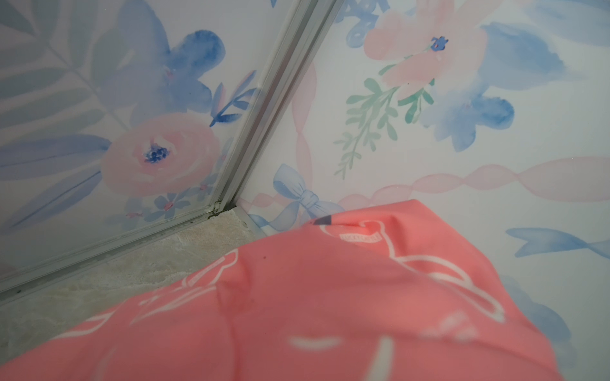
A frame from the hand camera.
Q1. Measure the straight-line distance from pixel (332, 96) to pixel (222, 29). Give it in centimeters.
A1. 15.0 centimeters

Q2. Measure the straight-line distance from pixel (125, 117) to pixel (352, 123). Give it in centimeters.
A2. 25.1 centimeters

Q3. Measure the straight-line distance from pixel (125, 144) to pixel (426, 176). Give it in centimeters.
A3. 33.6 centimeters

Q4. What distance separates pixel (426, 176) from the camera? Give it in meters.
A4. 0.271 meters

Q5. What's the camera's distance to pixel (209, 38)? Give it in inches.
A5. 8.2 inches

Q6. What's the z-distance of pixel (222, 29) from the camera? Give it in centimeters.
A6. 21.3 centimeters

